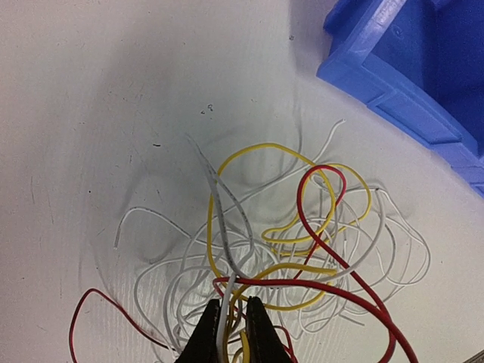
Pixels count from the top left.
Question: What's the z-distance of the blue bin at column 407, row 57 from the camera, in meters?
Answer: 0.189

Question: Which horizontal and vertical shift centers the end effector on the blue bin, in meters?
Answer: right: 0.164, up: 0.110

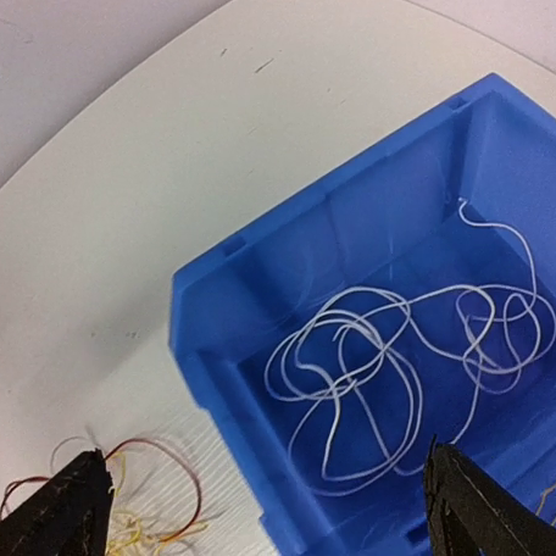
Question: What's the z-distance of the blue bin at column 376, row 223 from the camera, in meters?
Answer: 0.229

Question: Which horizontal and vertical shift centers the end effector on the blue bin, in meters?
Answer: right: 0.063, up: 0.006

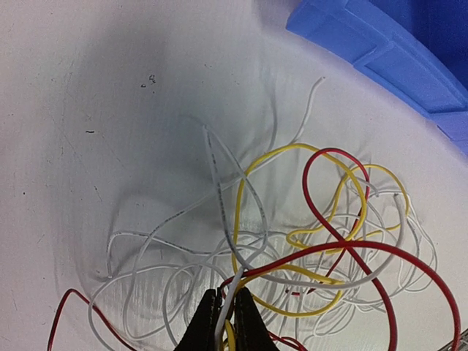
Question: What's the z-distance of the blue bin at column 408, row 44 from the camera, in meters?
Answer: 0.082

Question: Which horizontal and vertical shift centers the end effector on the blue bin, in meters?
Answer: right: 0.082, up: 0.105

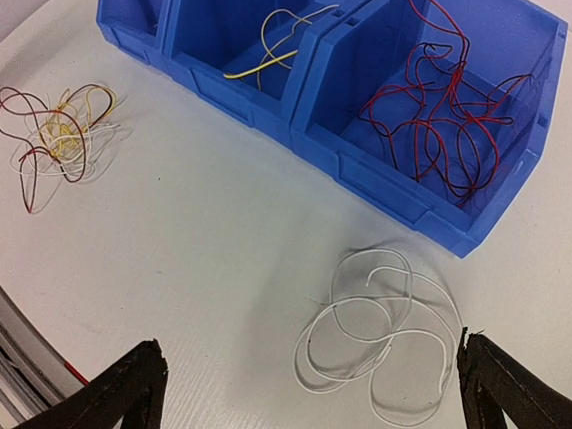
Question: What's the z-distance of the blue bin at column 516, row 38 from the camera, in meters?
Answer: 0.281

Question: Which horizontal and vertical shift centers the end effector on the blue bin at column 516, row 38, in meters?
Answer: right: 0.208, up: 0.099

